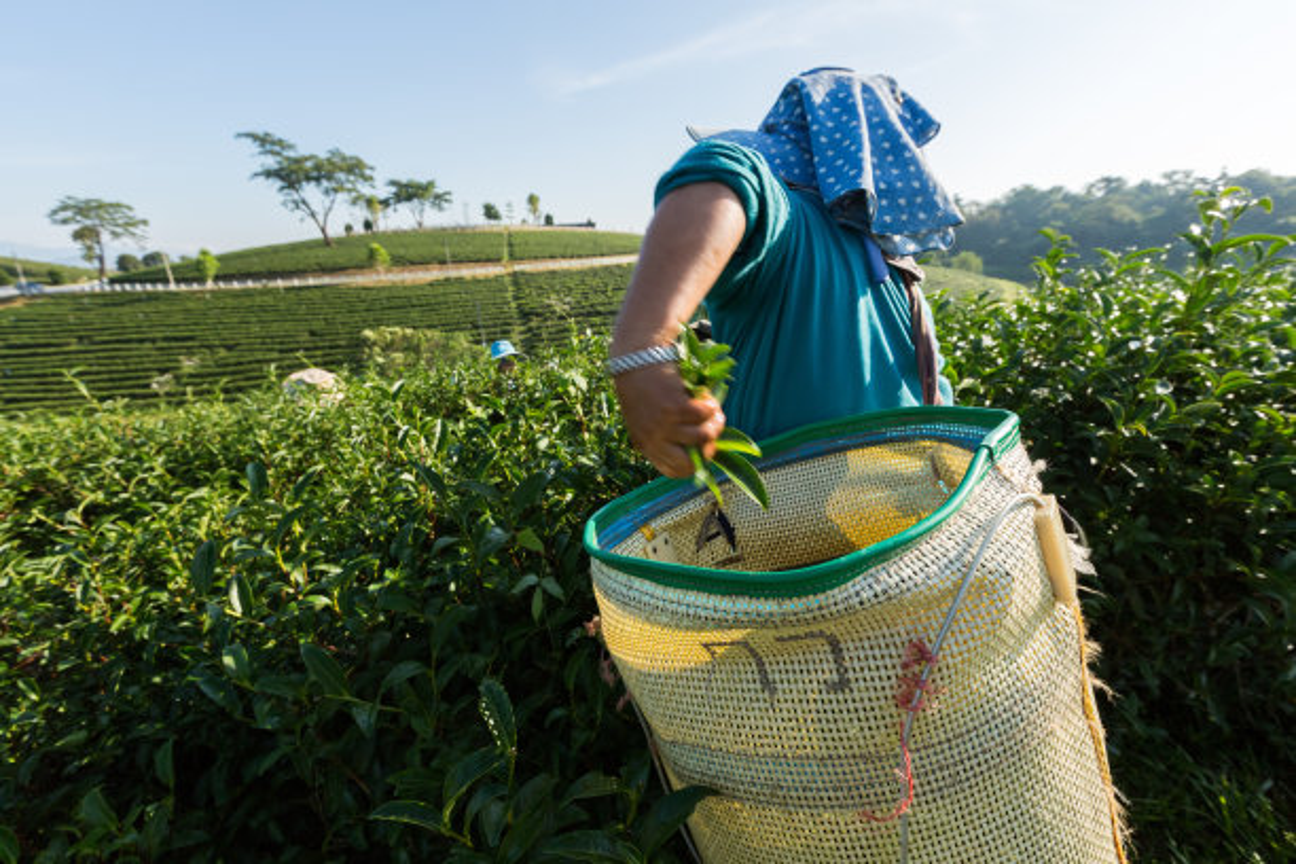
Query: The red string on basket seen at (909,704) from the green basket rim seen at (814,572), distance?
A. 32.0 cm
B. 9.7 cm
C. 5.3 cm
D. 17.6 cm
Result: D.
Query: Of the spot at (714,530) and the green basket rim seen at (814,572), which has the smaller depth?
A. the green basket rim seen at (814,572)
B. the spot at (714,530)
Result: A.
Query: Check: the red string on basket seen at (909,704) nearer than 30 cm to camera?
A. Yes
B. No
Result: B.
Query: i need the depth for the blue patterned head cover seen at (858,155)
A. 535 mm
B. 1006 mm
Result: B.
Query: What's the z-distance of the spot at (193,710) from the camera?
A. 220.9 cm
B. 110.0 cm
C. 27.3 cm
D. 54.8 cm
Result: B.
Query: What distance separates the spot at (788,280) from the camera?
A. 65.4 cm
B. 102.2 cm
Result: B.
